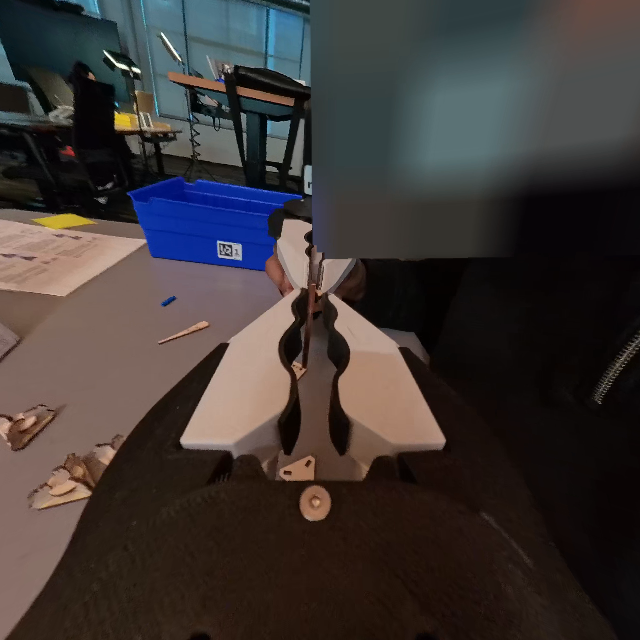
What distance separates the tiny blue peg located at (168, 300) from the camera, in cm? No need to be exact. 36
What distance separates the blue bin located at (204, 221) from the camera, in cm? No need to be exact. 43
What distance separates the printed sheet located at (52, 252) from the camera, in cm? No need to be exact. 42
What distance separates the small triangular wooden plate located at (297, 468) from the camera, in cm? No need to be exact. 21
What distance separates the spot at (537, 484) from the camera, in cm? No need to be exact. 18
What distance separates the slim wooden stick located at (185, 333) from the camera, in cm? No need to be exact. 31
